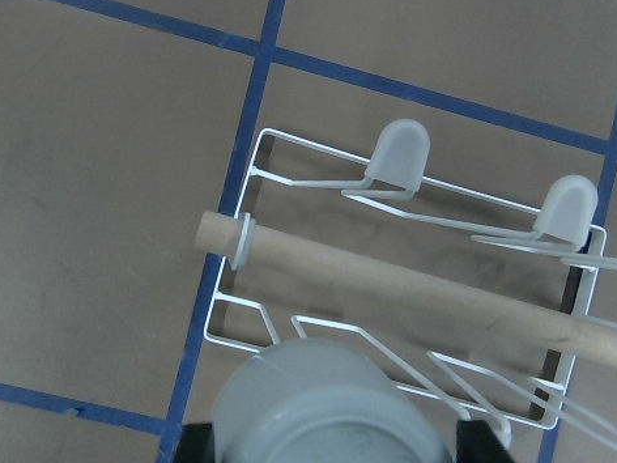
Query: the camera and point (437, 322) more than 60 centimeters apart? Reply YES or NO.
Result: NO
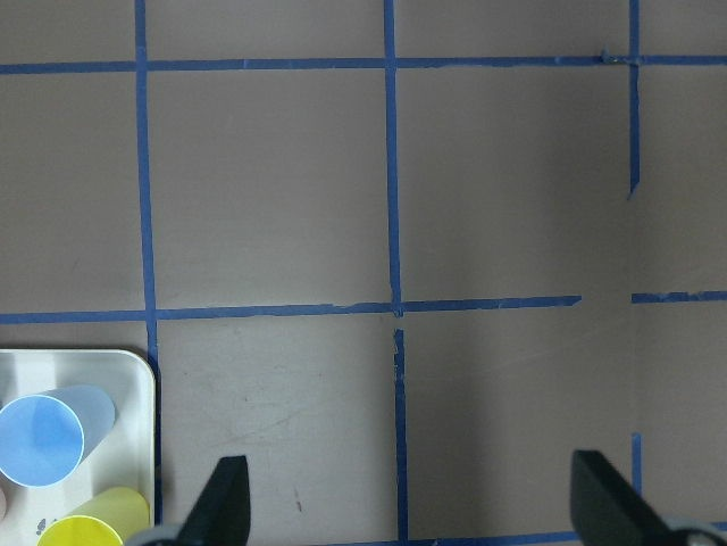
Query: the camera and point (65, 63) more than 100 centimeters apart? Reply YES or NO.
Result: NO
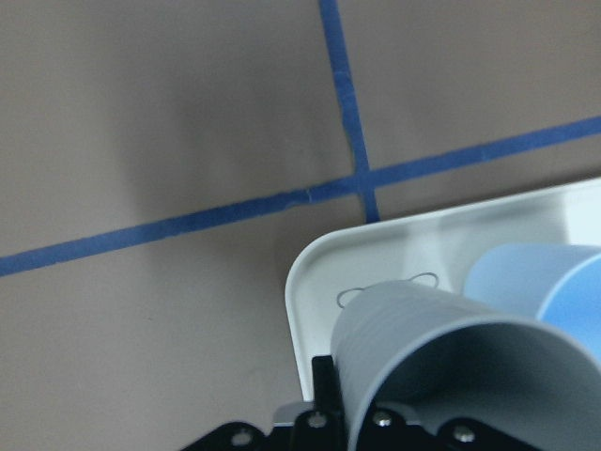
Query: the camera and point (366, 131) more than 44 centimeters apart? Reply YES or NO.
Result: NO
